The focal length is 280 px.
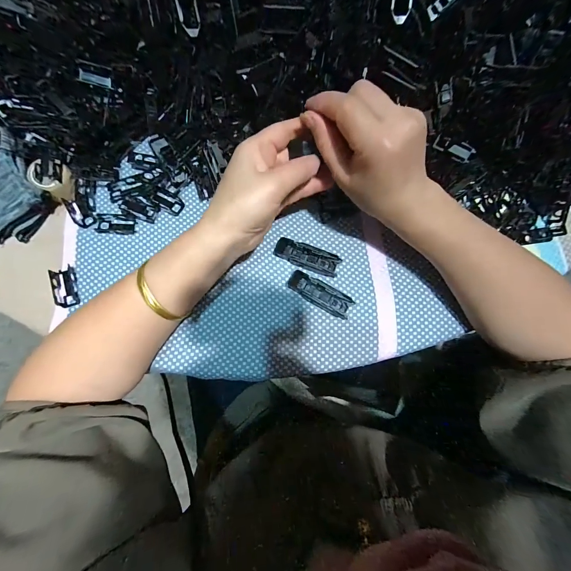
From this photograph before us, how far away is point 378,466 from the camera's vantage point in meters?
0.265

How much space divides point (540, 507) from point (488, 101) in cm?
35.0

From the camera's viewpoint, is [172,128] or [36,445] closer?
[36,445]

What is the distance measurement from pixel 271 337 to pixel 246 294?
51mm

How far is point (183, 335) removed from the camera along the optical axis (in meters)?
0.276

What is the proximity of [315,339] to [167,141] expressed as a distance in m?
0.259

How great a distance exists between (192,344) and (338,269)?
16.5 centimetres

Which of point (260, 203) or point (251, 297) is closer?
point (260, 203)

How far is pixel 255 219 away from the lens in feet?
0.680

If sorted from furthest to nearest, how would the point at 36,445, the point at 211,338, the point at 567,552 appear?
the point at 211,338
the point at 36,445
the point at 567,552

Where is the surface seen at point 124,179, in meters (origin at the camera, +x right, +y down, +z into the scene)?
(-0.176, -0.116, 0.306)

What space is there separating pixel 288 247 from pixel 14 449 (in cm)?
25.7

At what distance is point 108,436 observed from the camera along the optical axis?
0.713 ft

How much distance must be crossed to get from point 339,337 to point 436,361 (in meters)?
0.237

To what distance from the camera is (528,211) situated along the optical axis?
288 millimetres

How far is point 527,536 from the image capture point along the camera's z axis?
0.170 meters

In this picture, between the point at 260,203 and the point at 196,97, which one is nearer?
the point at 260,203

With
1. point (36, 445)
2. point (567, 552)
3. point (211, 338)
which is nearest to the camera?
point (567, 552)

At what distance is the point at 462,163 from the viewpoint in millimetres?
286

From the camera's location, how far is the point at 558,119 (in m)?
0.289

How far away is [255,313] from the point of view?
0.919 feet

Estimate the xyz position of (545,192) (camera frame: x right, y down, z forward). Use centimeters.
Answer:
(27.5, -9.8, 29.1)

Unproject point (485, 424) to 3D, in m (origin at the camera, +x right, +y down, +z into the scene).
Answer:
(0.173, 0.120, 0.241)
